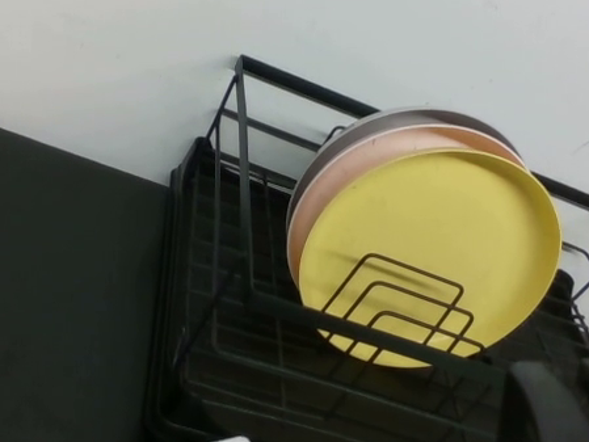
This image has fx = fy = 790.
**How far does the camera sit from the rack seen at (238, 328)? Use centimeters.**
61 centimeters.

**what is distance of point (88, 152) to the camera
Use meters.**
0.75 meters.

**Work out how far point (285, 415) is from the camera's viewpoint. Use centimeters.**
55 centimeters.

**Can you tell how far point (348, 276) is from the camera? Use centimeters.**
62 centimeters.

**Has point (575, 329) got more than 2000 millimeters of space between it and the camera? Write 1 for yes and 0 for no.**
0

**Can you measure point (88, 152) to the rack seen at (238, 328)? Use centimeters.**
26 centimeters.

